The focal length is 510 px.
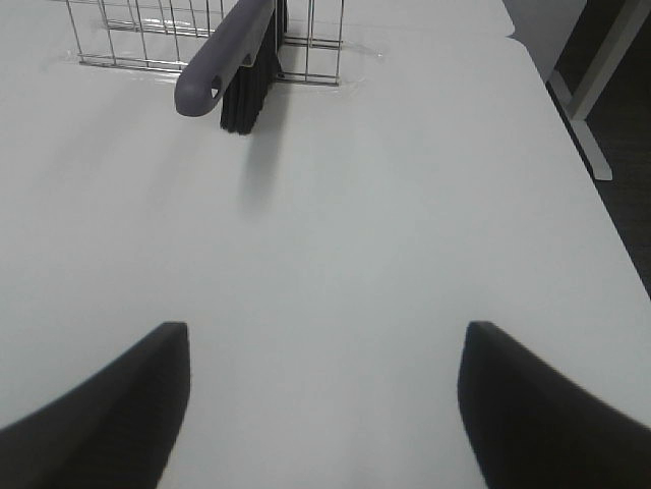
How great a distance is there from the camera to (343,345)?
384 millimetres

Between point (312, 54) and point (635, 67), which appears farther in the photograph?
point (635, 67)

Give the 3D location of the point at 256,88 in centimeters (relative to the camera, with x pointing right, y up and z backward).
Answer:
(-7.3, 14.6, -53.8)

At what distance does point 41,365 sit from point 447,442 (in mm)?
284

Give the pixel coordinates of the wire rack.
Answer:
(154,31)

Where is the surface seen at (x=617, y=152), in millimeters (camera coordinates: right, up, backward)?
(971, 248, -1708)

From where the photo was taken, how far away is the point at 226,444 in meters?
0.33

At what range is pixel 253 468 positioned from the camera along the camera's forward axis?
12.76 inches

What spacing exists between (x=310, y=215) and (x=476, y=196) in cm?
16.7

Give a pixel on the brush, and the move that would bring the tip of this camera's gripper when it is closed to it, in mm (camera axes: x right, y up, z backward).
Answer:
[236, 61], offset (-75, 169, -307)

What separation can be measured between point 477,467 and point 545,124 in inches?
16.00

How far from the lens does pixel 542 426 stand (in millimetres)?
84

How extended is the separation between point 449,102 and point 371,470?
425 millimetres

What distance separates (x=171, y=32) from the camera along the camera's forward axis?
2.144 feet

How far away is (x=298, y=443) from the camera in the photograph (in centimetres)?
33.5

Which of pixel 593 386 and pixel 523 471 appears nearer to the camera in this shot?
pixel 523 471

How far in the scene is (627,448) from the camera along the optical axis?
0.07 meters

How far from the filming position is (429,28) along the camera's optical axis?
28.02 inches
